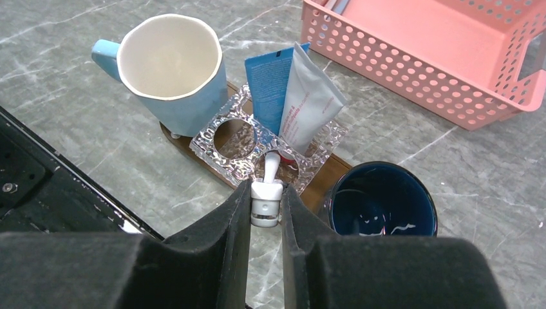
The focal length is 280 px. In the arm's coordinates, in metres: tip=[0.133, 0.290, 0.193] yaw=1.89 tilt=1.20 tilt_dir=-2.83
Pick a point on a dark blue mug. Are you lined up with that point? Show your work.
Dark blue mug: pixel (378, 204)
Where the gripper would land if lowered vertically: (267, 188)
Error right in the picture ~ 0.115 m
Error up in the picture ~ 0.015 m (measured parallel to the ground, though from here the point appears below the landing spot)
Picture right, in the arm's axes = (cos(yaw), sin(yaw)) = (cos(1.89), sin(1.89)) = (-0.314, 0.949)
Picture up, in the arm's axes = (-sin(yaw), cos(yaw)) = (-0.949, -0.314)
Move = error right * picture right + error up * picture up = 0.115 * (-0.314, 0.949) + 0.015 * (-0.949, -0.314) = (-0.050, 0.104) m
Target = tip + move = (0.133, 0.290) + (-0.050, 0.104) = (0.083, 0.394) m
Length of the move = sqrt((-0.050)**2 + 0.104**2) = 0.115 m
Lined up (within 0.02 m)? 0.115 >= 0.02, so no
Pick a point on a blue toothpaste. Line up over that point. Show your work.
Blue toothpaste: pixel (268, 67)
Where the gripper would land if lowered vertically: (267, 188)
Error right in the picture ~ -0.001 m
Error up in the picture ~ 0.088 m
Picture right, in the arm's axes = (cos(yaw), sin(yaw)) = (cos(1.89), sin(1.89)) = (-0.314, 0.949)
Picture up, in the arm's axes = (-sin(yaw), cos(yaw)) = (-0.949, -0.314)
Move = error right * picture right + error up * picture up = -0.001 * (-0.314, 0.949) + 0.088 * (-0.949, -0.314) = (-0.083, -0.029) m
Target = tip + move = (0.133, 0.290) + (-0.083, -0.029) = (0.050, 0.261) m
Length of the move = sqrt((-0.083)**2 + (-0.029)**2) = 0.088 m
Lined up to begin with (within 0.02 m)? 0.088 >= 0.02, so no
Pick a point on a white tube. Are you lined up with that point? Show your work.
White tube: pixel (315, 101)
Where the gripper would land if lowered vertically: (267, 188)
Error right in the picture ~ 0.031 m
Error up in the picture ~ 0.063 m
Picture right, in the arm's axes = (cos(yaw), sin(yaw)) = (cos(1.89), sin(1.89)) = (-0.314, 0.949)
Picture up, in the arm's axes = (-sin(yaw), cos(yaw)) = (-0.949, -0.314)
Move = error right * picture right + error up * picture up = 0.031 * (-0.314, 0.949) + 0.063 * (-0.949, -0.314) = (-0.070, 0.010) m
Target = tip + move = (0.133, 0.290) + (-0.070, 0.010) = (0.063, 0.300) m
Length of the move = sqrt((-0.070)**2 + 0.010**2) = 0.071 m
Lined up (within 0.02 m)? 0.071 >= 0.02, so no
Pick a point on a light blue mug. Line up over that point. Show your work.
Light blue mug: pixel (165, 62)
Where the gripper would land if lowered vertically: (267, 188)
Error right in the picture ~ -0.098 m
Error up in the picture ~ 0.136 m
Picture right, in the arm's axes = (cos(yaw), sin(yaw)) = (cos(1.89), sin(1.89)) = (-0.314, 0.949)
Picture up, in the arm's axes = (-sin(yaw), cos(yaw)) = (-0.949, -0.314)
Move = error right * picture right + error up * picture up = -0.098 * (-0.314, 0.949) + 0.136 * (-0.949, -0.314) = (-0.098, -0.136) m
Target = tip + move = (0.133, 0.290) + (-0.098, -0.136) = (0.035, 0.154) m
Length of the move = sqrt((-0.098)**2 + (-0.136)**2) = 0.168 m
Lined up to begin with (within 0.02 m)? 0.168 >= 0.02, so no
